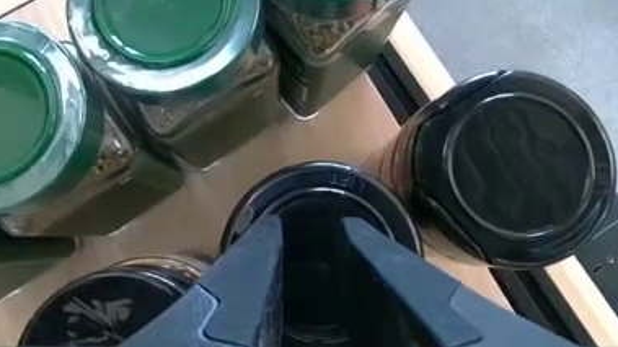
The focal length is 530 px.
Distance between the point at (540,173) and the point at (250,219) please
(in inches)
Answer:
2.5 in
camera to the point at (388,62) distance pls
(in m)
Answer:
0.238 m
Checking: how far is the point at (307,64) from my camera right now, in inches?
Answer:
5.9 in
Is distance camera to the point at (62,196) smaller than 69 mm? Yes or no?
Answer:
no
